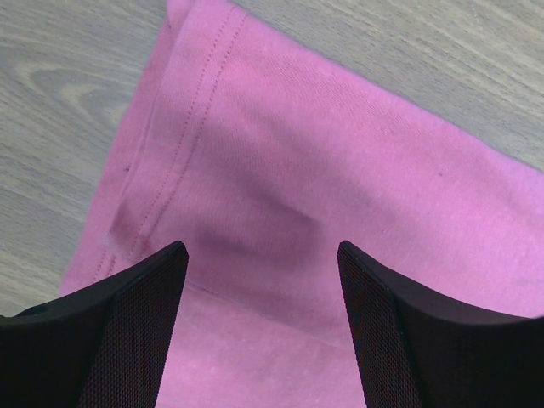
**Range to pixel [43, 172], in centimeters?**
16 cm

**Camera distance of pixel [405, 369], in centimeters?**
8 cm

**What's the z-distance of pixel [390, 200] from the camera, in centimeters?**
17 cm

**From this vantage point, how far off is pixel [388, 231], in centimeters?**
17 cm

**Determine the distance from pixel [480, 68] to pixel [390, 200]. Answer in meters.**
0.08 m

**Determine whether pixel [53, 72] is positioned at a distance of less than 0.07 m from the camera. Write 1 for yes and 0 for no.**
0

